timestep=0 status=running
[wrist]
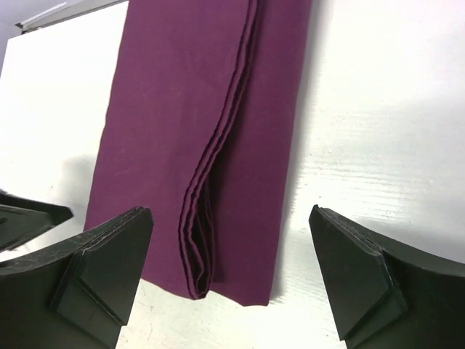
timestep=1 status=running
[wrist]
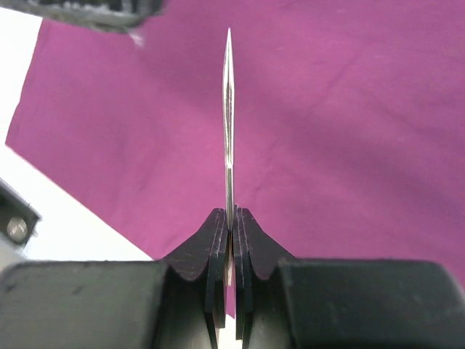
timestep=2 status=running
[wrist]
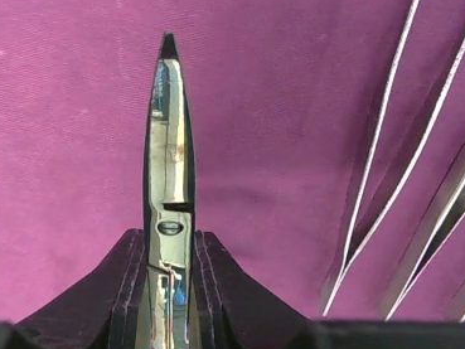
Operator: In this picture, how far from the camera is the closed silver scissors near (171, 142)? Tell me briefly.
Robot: I'd say 11.9 centimeters.
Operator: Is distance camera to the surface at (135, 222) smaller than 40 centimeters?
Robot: yes
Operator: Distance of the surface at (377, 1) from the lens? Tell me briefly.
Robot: It's 13.8 centimeters away.
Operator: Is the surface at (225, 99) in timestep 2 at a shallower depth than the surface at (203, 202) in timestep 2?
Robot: yes
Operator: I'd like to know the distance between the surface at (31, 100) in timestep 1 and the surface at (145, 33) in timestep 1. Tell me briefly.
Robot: It comes to 17.6 centimeters.
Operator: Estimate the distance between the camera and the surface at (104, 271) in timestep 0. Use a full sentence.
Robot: The camera is 9.7 centimeters from the surface at (104, 271) in timestep 0.
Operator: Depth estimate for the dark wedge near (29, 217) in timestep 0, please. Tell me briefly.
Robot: 26.4 centimeters.
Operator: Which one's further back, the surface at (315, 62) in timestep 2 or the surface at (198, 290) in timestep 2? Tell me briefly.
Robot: The surface at (315, 62) in timestep 2, I'd say.
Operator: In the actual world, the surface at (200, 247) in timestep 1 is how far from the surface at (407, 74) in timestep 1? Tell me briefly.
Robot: They're about 25.1 centimeters apart.
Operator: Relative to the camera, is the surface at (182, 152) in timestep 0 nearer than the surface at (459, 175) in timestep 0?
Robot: no
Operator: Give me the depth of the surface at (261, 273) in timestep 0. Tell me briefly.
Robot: The surface at (261, 273) in timestep 0 sits about 22.2 centimeters away.
